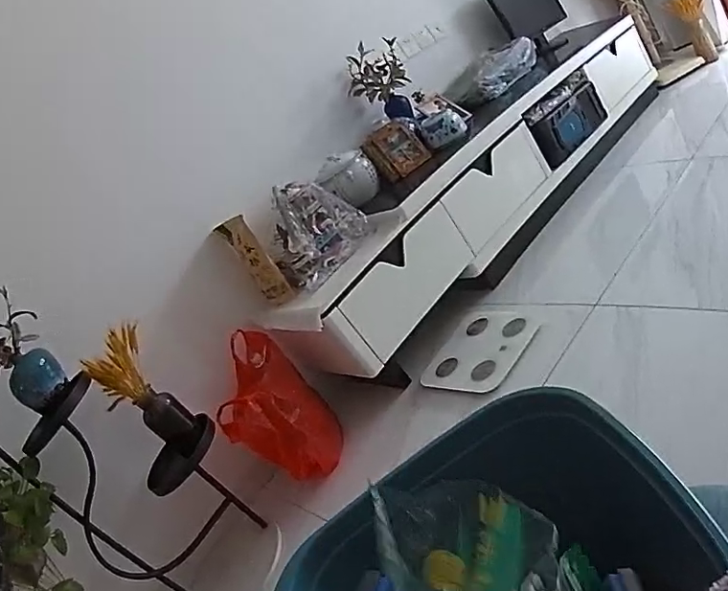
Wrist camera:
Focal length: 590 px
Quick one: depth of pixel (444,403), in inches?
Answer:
~57.9 inches.
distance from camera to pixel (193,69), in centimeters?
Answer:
~166.8 centimeters.
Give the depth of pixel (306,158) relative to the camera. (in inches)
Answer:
~72.8 inches.
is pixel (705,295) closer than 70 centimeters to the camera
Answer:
No.
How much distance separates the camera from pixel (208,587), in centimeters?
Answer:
~146.5 centimeters.
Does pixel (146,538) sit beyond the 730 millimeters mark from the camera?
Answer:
Yes.
